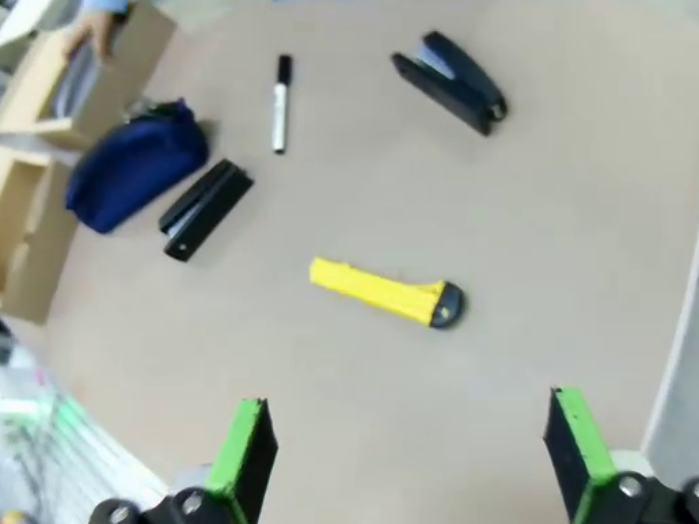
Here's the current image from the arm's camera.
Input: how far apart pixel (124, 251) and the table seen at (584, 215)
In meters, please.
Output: 0.536m
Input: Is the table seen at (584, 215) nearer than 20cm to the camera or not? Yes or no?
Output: no
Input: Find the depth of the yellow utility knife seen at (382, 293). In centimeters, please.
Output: 40.2cm
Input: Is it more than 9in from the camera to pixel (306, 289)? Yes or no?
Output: yes
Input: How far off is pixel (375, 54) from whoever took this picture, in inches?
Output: 19.6in
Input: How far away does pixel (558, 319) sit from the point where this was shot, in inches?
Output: 13.4in
